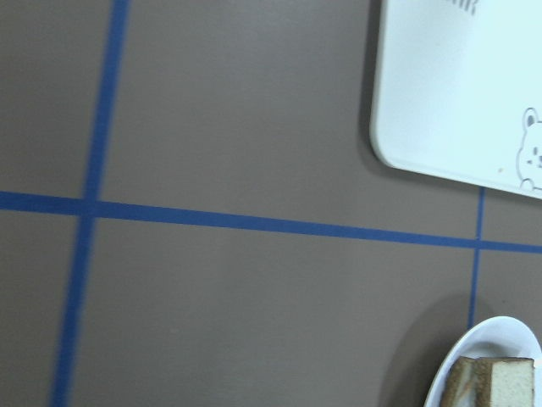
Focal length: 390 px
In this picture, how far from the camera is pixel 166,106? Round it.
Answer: That's 26 centimeters.
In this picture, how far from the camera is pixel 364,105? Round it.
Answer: That's 35 centimeters.
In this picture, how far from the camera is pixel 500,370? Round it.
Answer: That's 38 centimeters.
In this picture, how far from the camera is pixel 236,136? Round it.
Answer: That's 28 centimeters.
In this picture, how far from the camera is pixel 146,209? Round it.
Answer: That's 25 centimeters.
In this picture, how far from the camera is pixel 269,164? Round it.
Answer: That's 30 centimeters.
